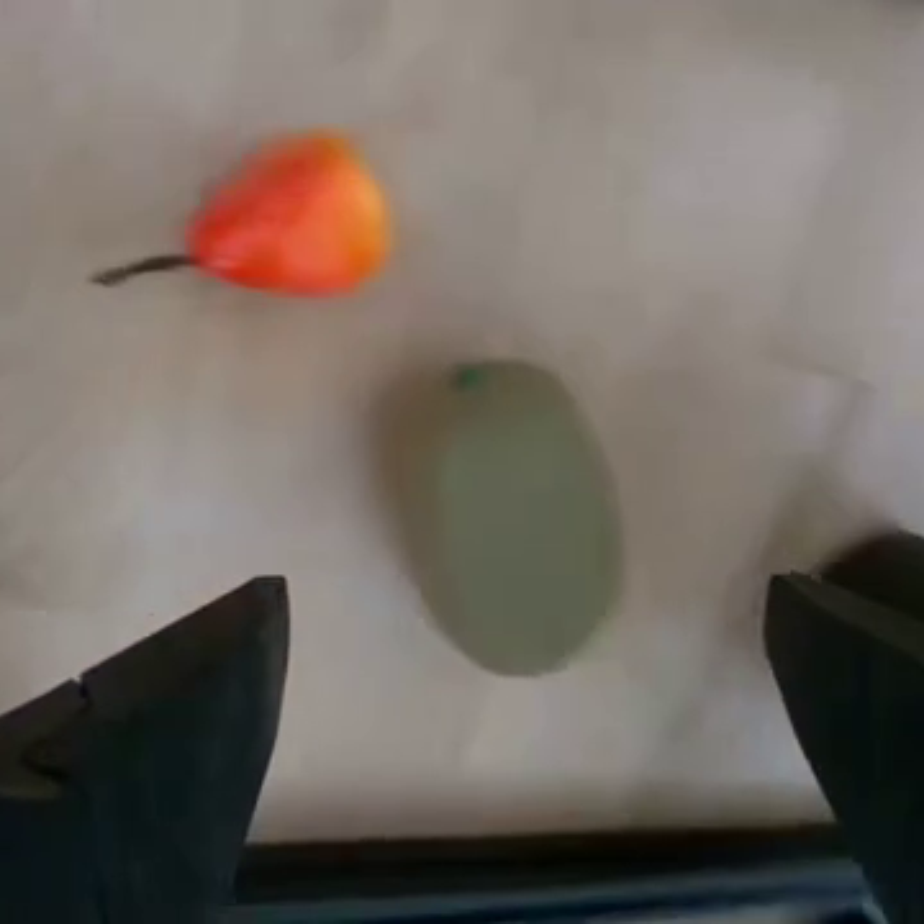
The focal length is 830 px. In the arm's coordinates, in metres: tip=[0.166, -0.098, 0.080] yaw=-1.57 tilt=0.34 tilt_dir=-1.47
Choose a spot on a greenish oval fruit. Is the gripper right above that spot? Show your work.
Greenish oval fruit: at (512, 517)
Going straight down, the gripper lands at: (361, 428)
Offset right in the picture ≈ 0.022 m
Offset up in the picture ≈ -0.010 m
Picture right, in the arm's axes = (cos(yaw), sin(yaw)) = (cos(-1.57), sin(-1.57)) = (0.001, -1.000)
Picture up, in the arm's axes = (-sin(yaw), cos(yaw)) = (1.000, 0.001)
Move = offset right × picture right + offset up × picture up = 0.022 × (0.001, -1.000) + (-0.010) × (1.000, 0.001) = (-0.010, -0.022) m
Goal = tip + move = (0.166, -0.098) + (-0.010, -0.022) = (0.156, -0.120) m
Length of the move = √((-0.010)² + (-0.022)²) = 0.024 m
Lined up (within 0.02 m)? 0.024 ≥ 0.02, so no
